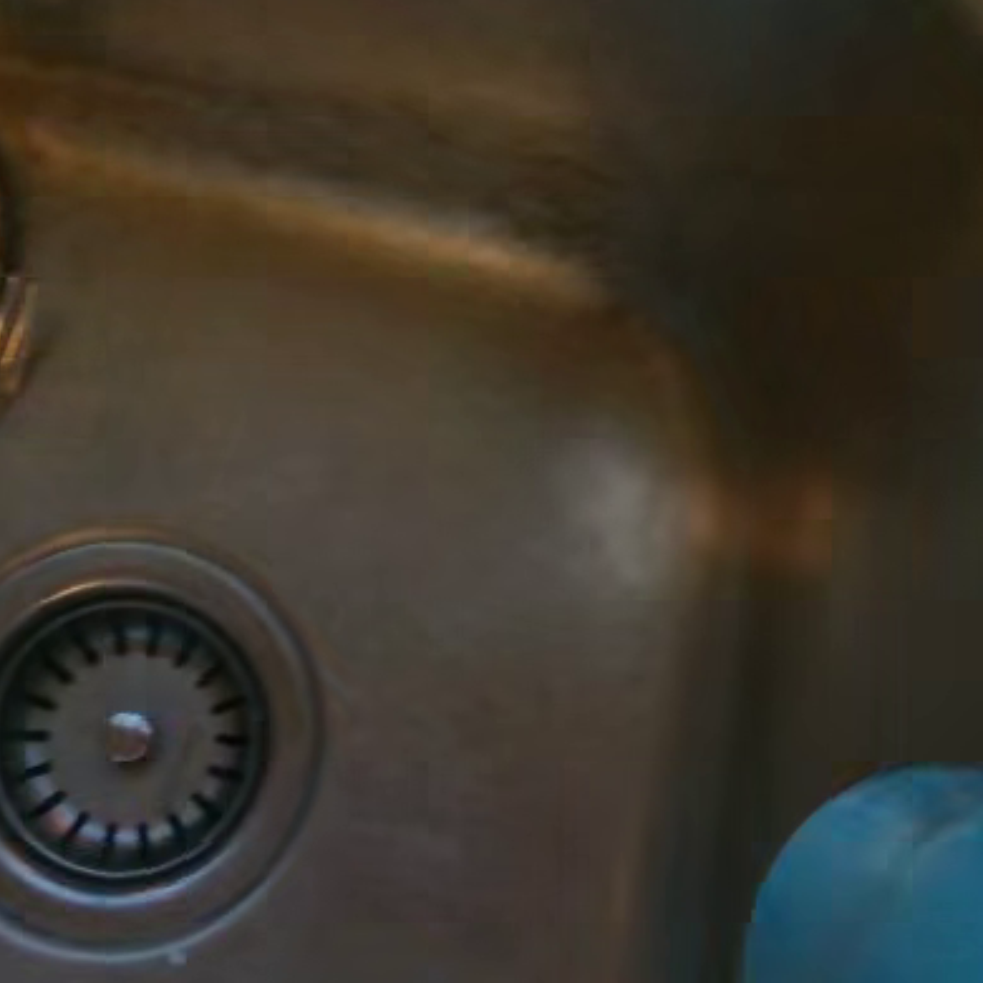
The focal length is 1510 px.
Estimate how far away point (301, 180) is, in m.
0.468
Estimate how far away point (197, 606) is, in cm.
44.6
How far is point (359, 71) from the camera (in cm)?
42.7
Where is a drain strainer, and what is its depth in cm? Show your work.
Pixel: (122, 732)
Edges: (42, 861), (202, 619)
Span in the image = √((202 − 42)² + (861 − 619)²) = 290 px
Physical span ≈ 7.9 cm
Distance from the camera = focal length × physical span / span in the image = 1510 × 7.9 / 290 = 41.1 cm
